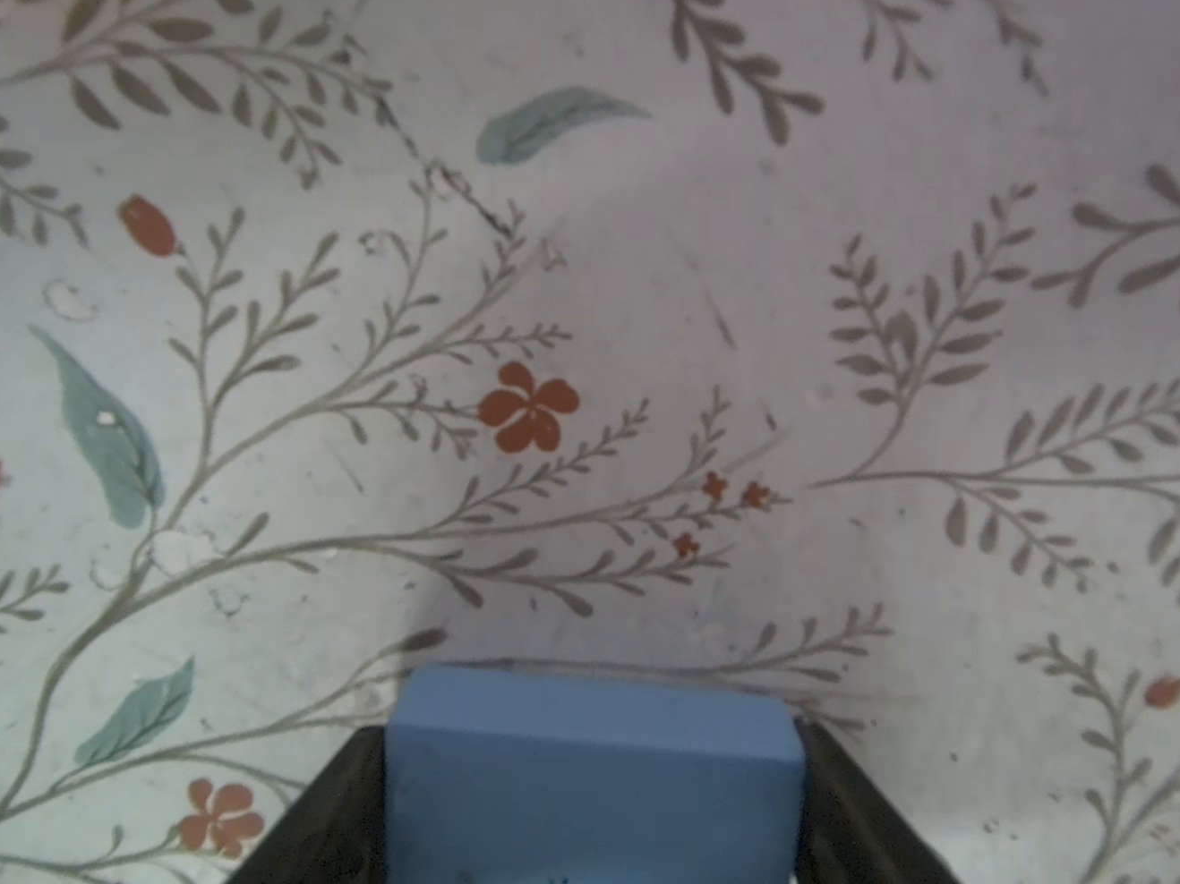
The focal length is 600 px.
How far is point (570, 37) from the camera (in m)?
0.085
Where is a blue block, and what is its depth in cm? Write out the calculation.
Position in the image: (589, 796)
Opposite edges: (387, 777), (799, 817)
Size in the image = √((799 − 387)² + (817 − 777)²) = 414 px
Real size ≈ 5.9 cm
Distance from the camera = focal length × real size / size in the image = 600 × 5.9 / 414 = 8.6 cm
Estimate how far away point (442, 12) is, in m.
0.085
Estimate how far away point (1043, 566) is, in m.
0.095
